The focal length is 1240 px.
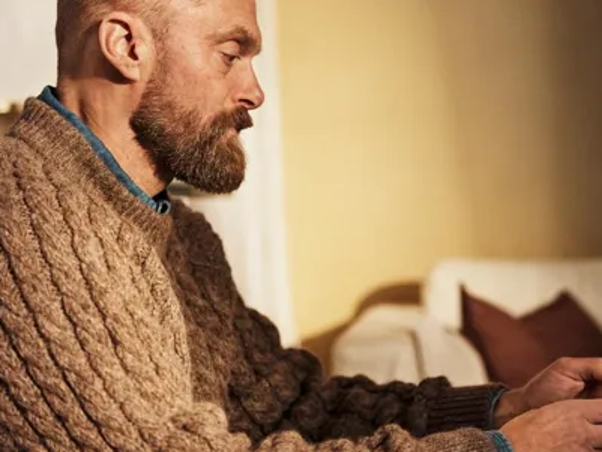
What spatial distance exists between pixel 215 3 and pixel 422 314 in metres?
1.62

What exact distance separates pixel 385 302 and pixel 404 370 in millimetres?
698

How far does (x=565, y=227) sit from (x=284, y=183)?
0.77m

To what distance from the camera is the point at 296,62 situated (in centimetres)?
326

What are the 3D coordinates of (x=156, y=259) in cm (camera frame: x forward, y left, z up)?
(135, 16, -4)

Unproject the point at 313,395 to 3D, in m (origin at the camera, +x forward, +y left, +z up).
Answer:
(1.68, -0.02, -0.23)

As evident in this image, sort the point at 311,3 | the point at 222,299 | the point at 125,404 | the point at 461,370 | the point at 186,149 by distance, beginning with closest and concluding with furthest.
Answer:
1. the point at 125,404
2. the point at 186,149
3. the point at 222,299
4. the point at 461,370
5. the point at 311,3

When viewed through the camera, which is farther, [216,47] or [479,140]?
[479,140]

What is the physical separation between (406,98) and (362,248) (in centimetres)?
42

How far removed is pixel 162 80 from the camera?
52.8 inches

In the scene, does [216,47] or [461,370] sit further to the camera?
[461,370]

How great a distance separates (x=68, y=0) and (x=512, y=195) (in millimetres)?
2143

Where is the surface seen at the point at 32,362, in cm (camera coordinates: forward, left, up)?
(112, 24, -12)

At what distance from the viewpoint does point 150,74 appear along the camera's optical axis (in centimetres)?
134

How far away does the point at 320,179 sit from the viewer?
3296 millimetres

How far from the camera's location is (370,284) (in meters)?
3.32

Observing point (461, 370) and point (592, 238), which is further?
point (592, 238)

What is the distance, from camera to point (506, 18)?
3.30 meters

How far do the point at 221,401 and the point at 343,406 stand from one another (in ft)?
0.65

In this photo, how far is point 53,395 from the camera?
3.65ft

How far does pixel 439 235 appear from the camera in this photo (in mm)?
3323

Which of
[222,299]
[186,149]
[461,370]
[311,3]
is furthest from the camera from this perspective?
[311,3]

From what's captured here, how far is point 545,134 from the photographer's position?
3331 mm
